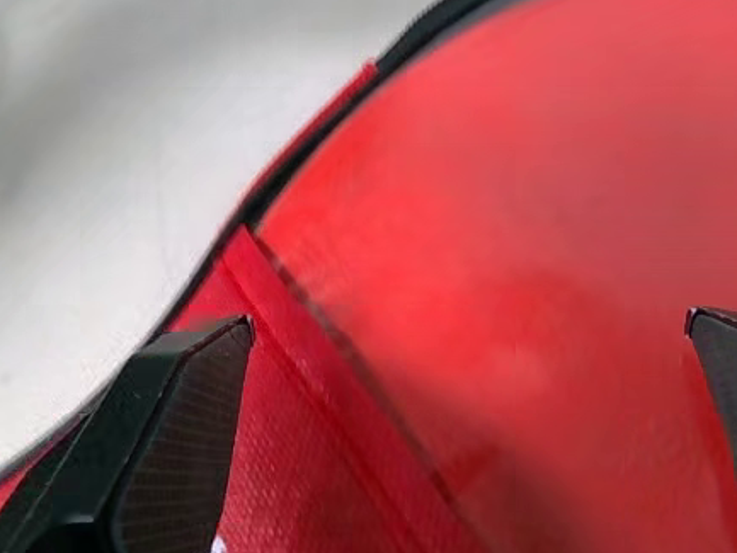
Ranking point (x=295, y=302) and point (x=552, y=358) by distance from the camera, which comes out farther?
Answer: point (x=295, y=302)
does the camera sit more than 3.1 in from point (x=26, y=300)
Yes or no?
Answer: yes
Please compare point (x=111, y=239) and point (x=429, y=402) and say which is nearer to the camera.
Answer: point (x=429, y=402)
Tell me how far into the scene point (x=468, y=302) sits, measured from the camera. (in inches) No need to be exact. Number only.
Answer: 5
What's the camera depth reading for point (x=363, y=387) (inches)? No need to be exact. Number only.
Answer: 5
